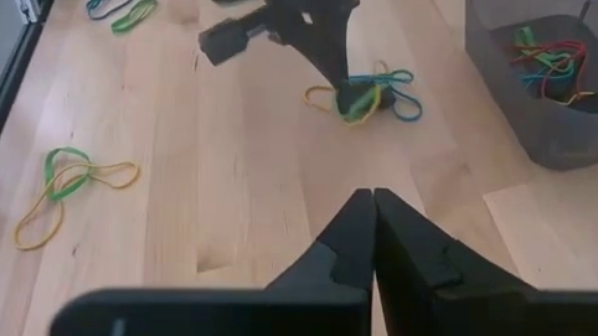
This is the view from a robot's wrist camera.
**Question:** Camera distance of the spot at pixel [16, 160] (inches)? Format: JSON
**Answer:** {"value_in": 17.6}

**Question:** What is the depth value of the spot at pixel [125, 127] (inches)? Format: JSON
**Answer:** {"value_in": 17.4}

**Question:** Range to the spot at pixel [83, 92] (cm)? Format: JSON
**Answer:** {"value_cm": 48.9}

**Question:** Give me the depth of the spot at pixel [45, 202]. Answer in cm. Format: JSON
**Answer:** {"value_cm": 40.6}

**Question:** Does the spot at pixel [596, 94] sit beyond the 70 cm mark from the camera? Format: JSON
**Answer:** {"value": false}

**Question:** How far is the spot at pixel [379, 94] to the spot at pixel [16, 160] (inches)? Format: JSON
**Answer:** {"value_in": 15.2}

